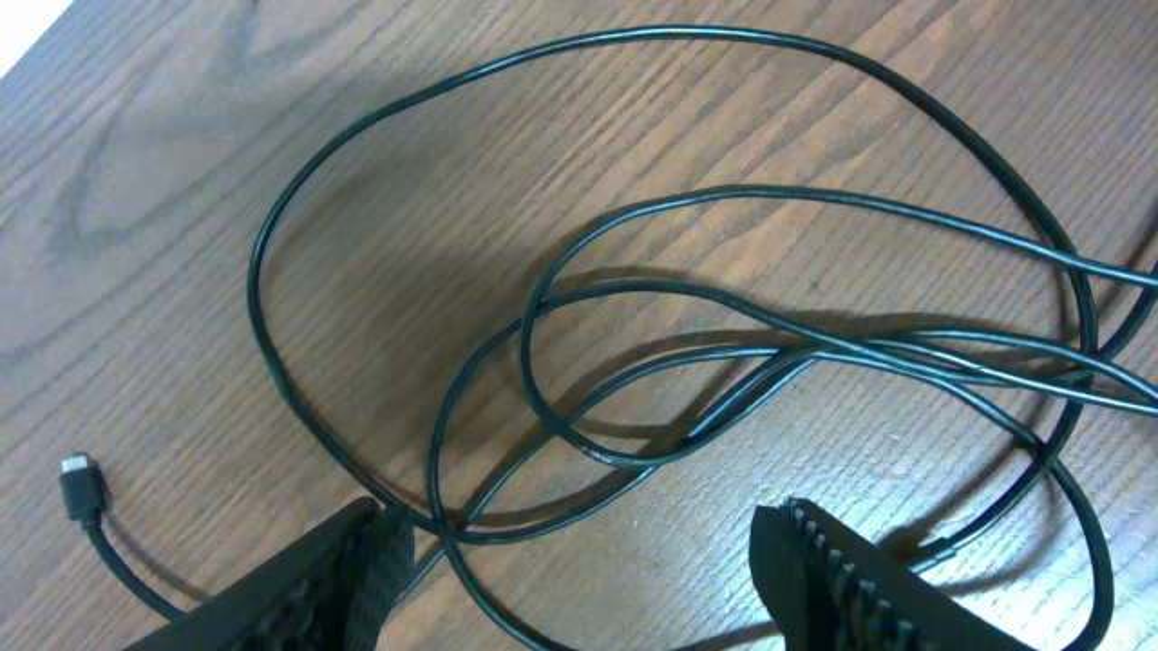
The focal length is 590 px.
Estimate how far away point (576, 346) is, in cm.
22.7
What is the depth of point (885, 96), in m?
0.226
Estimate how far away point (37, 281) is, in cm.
26.8
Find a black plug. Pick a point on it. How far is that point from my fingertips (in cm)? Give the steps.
Where the fingertips would meet: pixel (577, 534), depth ≈ 9.5 cm
Black plug: pixel (82, 481), depth ≈ 24.3 cm
Ahead = object depth - fingertip depth = 24.3 - 9.5 = 14.8 cm
Right of the fingertips ≈ -20.9 cm
Down from the fingertips ≈ 3.1 cm
Total distance = sqrt(ahead^2 + right^2 + down^2) = sqrt(14.8^2 + (-20.9)^2 + 3.1^2) = 25.8 cm
